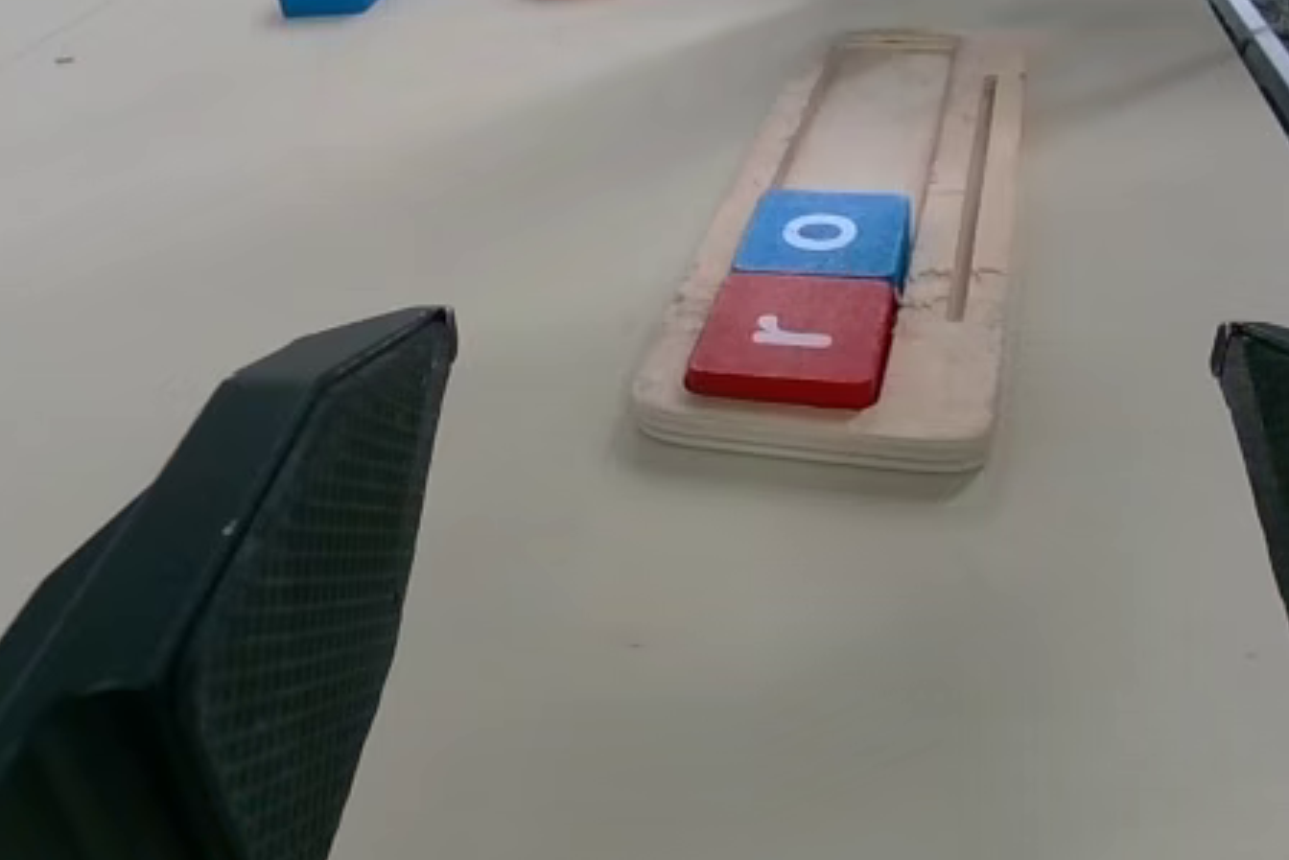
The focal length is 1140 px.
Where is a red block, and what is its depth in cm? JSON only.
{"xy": [795, 340], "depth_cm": 18.8}
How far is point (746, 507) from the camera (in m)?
0.179
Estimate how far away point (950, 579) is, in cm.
16.3
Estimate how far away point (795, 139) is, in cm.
26.4
